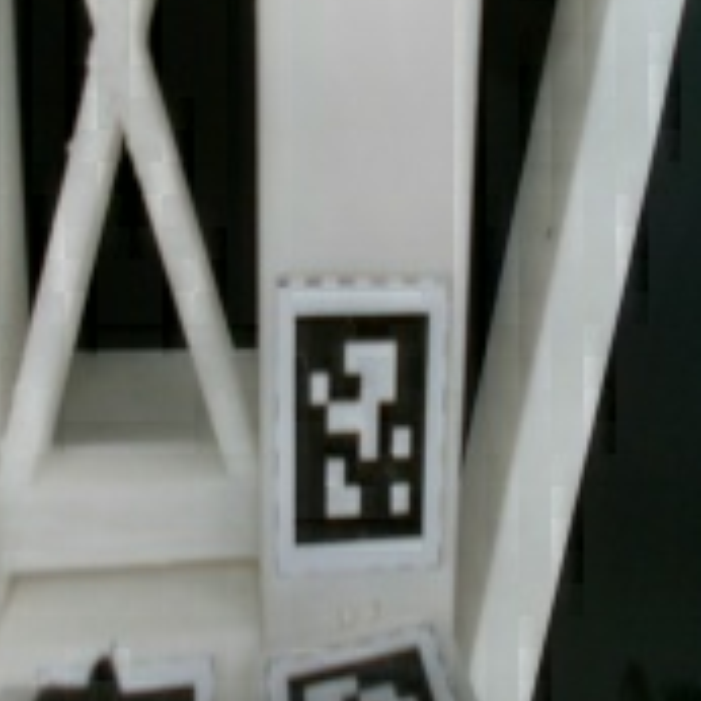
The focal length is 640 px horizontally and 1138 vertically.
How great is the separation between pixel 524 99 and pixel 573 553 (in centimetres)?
8.7

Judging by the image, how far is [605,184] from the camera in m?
0.17

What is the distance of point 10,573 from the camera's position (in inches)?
3.84

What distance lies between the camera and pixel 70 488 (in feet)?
0.32

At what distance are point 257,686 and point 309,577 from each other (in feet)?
0.04

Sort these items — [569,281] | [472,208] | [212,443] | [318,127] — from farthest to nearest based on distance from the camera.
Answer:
[472,208]
[569,281]
[212,443]
[318,127]

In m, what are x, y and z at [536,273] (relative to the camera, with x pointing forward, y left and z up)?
(0.178, -0.051, 0.012)

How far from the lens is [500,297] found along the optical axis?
19.6 cm

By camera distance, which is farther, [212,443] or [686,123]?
[686,123]

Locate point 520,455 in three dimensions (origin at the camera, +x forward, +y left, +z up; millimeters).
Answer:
(176, -46, -16)

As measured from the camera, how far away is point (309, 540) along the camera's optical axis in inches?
3.76

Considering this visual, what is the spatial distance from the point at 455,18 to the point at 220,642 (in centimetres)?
6.1

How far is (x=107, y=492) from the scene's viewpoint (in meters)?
0.10

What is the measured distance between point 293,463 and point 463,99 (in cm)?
3.8

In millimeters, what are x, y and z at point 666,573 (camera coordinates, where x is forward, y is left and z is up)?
(222, -108, -43)

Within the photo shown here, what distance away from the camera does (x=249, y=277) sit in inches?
7.38

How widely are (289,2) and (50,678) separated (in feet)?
0.21

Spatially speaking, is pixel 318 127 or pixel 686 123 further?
pixel 686 123

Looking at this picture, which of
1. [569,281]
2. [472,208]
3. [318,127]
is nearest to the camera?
[318,127]

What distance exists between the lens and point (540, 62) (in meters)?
0.19

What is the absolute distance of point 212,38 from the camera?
0.18 metres
